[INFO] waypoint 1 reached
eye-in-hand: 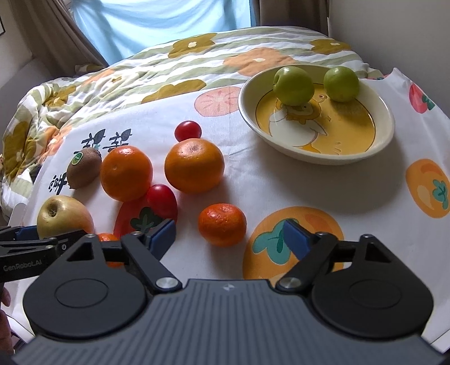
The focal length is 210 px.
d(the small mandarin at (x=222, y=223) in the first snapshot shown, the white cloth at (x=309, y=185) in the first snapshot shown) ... 4in.
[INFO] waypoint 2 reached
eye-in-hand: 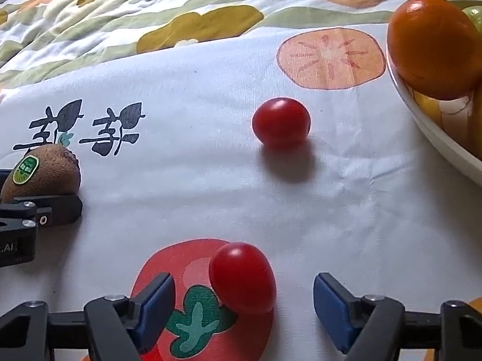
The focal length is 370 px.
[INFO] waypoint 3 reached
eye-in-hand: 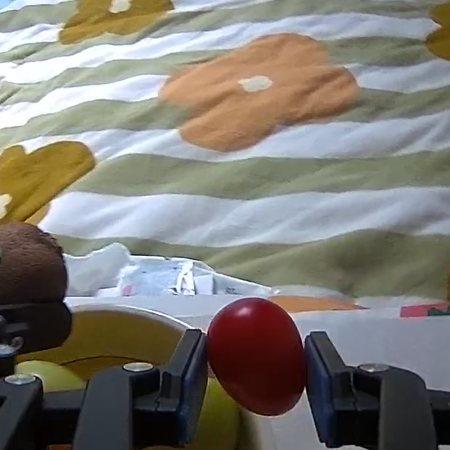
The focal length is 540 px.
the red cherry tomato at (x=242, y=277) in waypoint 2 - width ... 1in.
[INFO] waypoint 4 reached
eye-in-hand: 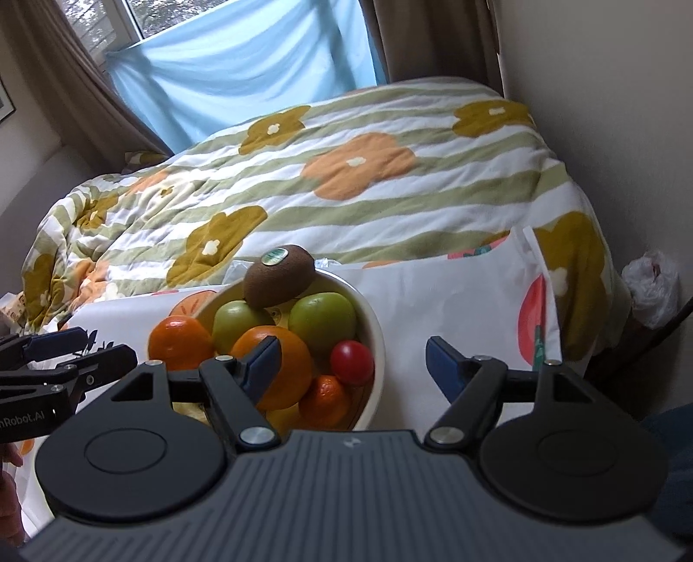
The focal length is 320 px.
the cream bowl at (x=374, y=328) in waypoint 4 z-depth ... 9in.
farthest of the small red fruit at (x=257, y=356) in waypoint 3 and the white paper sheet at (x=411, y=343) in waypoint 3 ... The white paper sheet.
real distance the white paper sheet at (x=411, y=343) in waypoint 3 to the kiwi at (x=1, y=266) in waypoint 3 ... 8in.
